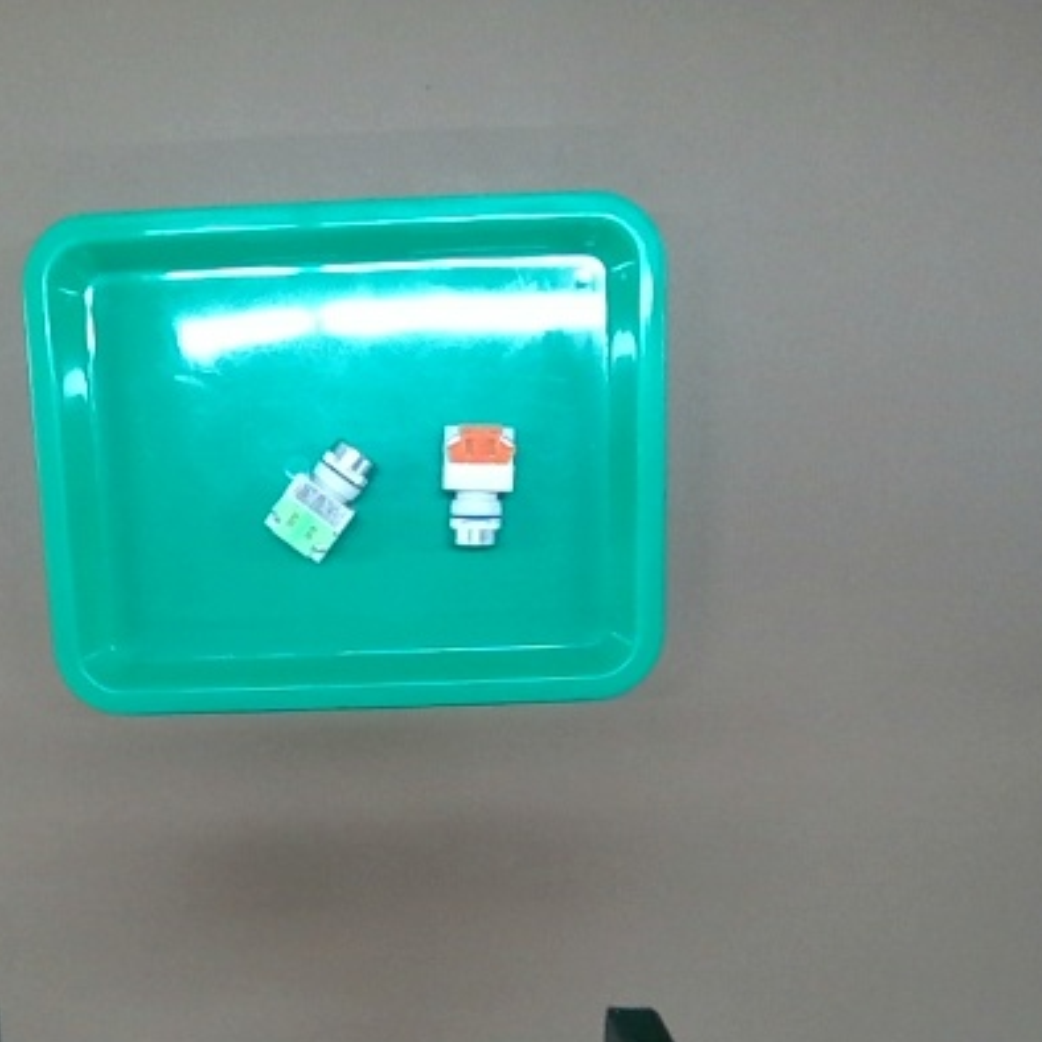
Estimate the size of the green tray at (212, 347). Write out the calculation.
Real size ≈ 33.2 cm
Edge pixels: (37, 467), (666, 442)
Apparent size = √((666 − 37)² + (467 − 442)²) = 629 px
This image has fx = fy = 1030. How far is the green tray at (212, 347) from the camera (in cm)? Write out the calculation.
Depth = focal length × real size / apparent size = 1030 × 33.2 / 629 = 54.4 cm
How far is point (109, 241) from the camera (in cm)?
52.8
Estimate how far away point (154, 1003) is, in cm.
62.0
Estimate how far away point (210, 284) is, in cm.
55.4
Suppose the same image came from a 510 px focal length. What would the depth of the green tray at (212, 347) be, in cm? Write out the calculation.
Depth = focal length × real size / apparent size = 510 × 33.2 / 629 = 26.9 cm
